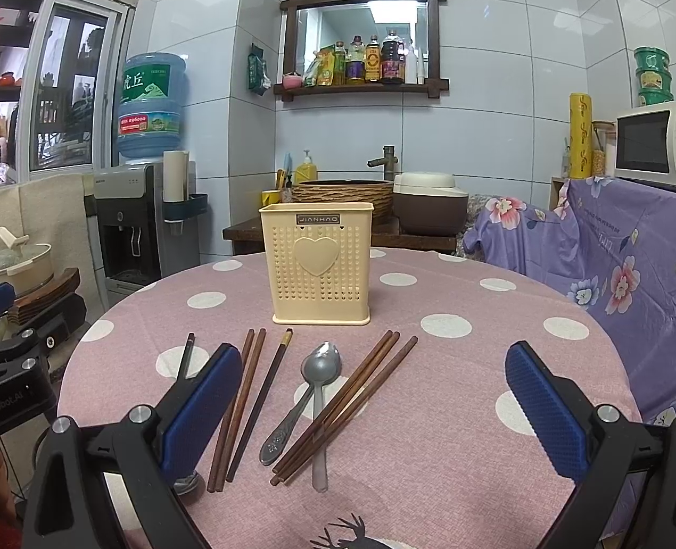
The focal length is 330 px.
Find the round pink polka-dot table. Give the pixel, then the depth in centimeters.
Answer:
(453, 466), 20.2 centimeters

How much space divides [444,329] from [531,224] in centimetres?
65.6

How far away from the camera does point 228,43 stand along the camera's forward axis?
957 mm

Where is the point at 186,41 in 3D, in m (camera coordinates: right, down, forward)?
(-0.660, -0.930, 0.984)

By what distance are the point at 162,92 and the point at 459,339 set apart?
116.9 centimetres

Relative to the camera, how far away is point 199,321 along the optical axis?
17.63 inches

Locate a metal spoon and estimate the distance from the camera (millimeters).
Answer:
[320,365], 319 millimeters

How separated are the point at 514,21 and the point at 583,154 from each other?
2.335ft

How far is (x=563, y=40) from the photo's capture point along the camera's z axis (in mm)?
944

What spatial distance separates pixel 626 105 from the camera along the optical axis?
0.73 metres

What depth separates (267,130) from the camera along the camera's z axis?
1.35m

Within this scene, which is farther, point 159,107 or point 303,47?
point 303,47

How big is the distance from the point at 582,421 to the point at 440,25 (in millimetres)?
1582

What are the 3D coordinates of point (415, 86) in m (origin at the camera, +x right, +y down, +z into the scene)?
(0.303, -0.766, 1.154)

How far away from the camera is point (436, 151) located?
1292 millimetres

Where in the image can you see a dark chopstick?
(260,402)

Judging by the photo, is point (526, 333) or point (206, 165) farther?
point (206, 165)

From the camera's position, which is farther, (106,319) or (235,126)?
(235,126)

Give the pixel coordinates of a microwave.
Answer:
(661, 142)

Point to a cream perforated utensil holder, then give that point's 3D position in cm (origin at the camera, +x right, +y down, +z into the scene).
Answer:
(323,263), at (-1.8, -1.4, 41.2)

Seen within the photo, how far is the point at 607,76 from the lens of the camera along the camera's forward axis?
0.80m

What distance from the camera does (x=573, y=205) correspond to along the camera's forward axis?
3.166 feet
